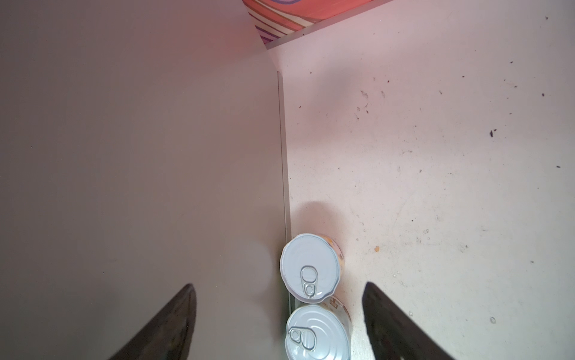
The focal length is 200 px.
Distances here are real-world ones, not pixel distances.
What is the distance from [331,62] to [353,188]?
223mm

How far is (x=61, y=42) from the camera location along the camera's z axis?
8.7 centimetres

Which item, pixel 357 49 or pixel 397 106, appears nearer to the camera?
pixel 397 106

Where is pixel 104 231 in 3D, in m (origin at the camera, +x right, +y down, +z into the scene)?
(-0.081, 0.023, 0.095)

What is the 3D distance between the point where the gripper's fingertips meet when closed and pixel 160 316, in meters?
0.05

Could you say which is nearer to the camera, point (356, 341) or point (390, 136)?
point (356, 341)

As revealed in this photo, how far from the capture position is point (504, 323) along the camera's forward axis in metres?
0.22

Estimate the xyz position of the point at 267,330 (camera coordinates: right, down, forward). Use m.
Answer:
(-0.009, 0.167, 0.239)

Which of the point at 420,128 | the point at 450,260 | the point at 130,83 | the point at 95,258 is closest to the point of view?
the point at 95,258

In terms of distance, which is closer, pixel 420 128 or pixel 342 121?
pixel 420 128

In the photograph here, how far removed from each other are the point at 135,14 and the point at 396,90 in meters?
0.34

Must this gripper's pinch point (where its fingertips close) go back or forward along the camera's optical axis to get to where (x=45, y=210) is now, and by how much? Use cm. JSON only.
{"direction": "back", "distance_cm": 1.7}

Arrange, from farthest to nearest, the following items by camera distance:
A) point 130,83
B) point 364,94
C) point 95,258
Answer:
point 364,94 > point 130,83 > point 95,258

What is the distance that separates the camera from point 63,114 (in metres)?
0.09

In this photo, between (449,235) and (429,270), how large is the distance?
0.05 m

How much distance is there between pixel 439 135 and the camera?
27.8 cm

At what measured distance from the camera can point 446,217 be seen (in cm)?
25.6

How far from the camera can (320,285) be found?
24.0 cm

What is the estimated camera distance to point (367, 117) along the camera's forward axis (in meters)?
0.32

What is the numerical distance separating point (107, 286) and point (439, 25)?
478 millimetres

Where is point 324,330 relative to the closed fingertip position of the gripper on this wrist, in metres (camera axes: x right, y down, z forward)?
(0.057, 0.110, 0.134)

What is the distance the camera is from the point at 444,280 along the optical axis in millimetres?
244

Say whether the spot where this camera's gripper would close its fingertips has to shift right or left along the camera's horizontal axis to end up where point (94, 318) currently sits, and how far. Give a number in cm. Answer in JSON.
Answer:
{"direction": "left", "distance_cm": 7.9}

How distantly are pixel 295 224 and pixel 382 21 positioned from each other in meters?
0.36

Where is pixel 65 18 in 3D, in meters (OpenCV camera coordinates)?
(-0.093, -0.067, 0.089)

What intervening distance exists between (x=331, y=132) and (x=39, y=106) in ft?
1.06

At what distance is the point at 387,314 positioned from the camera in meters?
0.07
